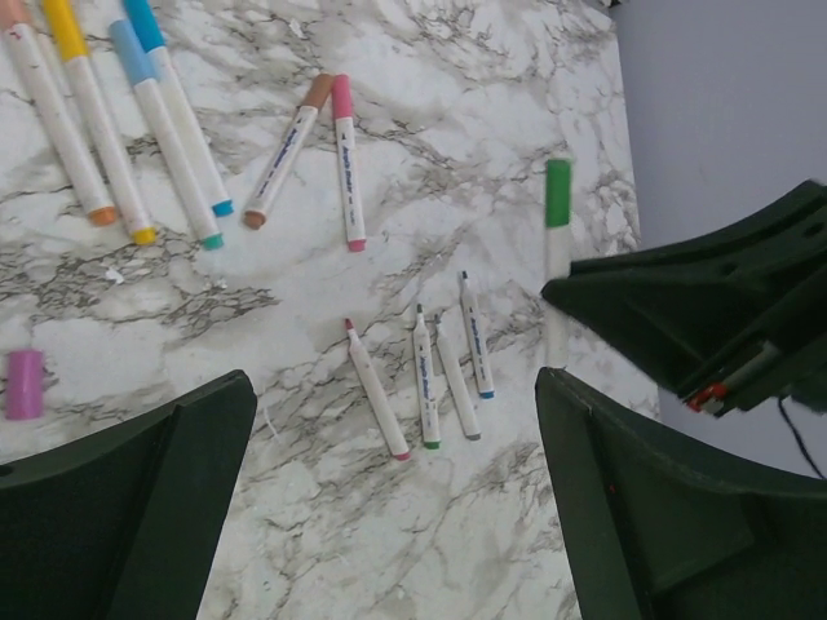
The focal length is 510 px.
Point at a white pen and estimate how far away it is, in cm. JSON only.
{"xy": [449, 358], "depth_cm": 40.9}
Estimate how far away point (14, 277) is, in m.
0.228
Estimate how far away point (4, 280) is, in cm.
22.6
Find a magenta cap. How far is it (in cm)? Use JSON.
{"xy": [23, 384], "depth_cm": 22.2}
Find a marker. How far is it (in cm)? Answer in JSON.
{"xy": [277, 171], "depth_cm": 31.2}
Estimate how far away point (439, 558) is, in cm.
40.0
